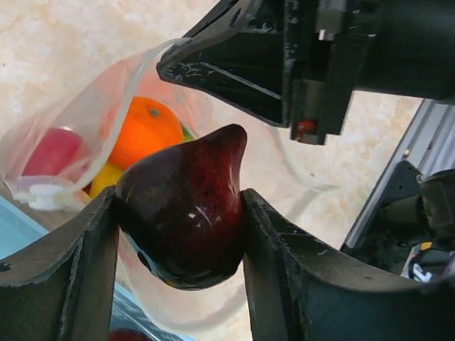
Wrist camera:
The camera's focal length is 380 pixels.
Along the camera's viewing axis, the dark maroon fruit at (178, 198) is 114 mm out.
The physical width of the dark maroon fruit at (178, 198) comes out to 42 mm.
Along the camera's viewing axis, the yellow fruit at (110, 174) is 348 mm out.
